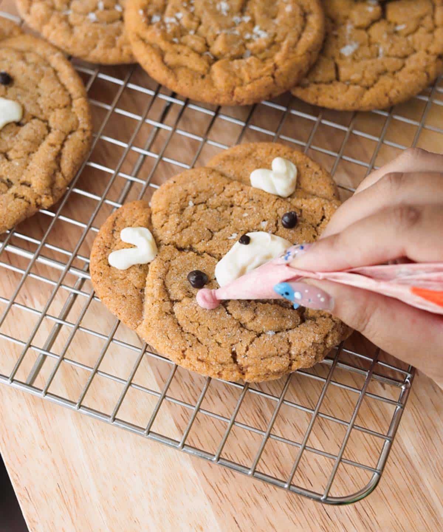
Query: Which of these two is the bigger thing: the cookie ear @ (264, 159), the piped white chocolate @ (249, 256)? Reply in plain English.
Result: The cookie ear is bigger in reality.
Query: i need the depth for the cookie ear @ (264, 159)
Reply in plain English.
Result: About 14in.
Query: Which one is less deep in the scene, the piped white chocolate @ (249, 256) or the long acrylic nail @ (305, 296)? Reply in plain English.
Result: The long acrylic nail is closest.
